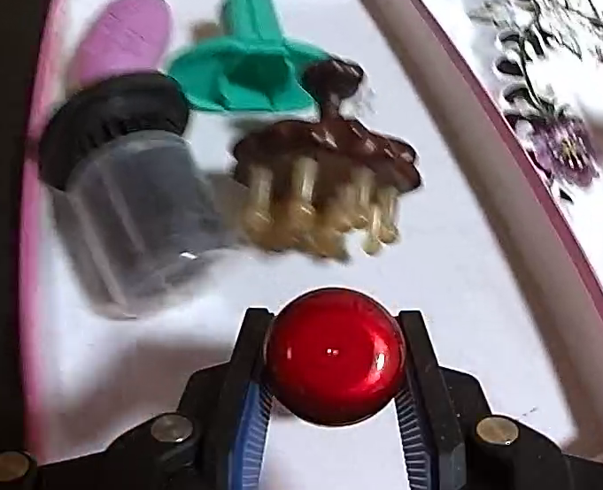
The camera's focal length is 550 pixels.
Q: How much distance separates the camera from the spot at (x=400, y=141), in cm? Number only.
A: 17.1
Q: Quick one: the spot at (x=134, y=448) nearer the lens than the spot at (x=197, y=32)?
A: yes
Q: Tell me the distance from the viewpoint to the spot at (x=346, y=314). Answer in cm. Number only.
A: 10.5
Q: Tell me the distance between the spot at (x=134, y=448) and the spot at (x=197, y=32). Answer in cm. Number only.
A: 23.9
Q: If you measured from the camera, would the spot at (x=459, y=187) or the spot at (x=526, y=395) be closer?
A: spot at (x=526, y=395)
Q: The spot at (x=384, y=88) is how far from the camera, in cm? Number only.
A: 26.8
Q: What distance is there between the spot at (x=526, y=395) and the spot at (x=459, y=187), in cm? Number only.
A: 10.0
